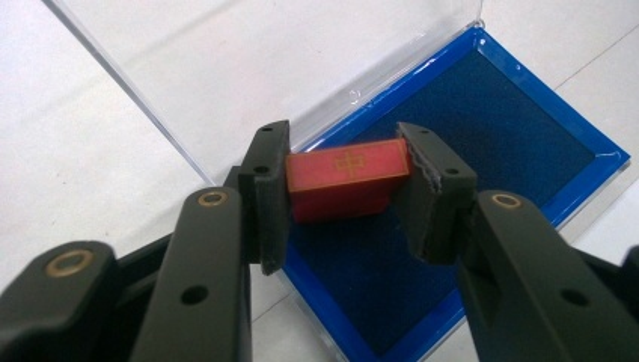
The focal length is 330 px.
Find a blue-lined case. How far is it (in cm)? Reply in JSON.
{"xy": [526, 142], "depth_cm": 13.2}
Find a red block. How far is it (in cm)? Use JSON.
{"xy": [347, 178], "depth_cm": 7.8}
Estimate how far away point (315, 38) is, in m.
0.164
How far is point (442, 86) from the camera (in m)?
0.139
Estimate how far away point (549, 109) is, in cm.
13.6
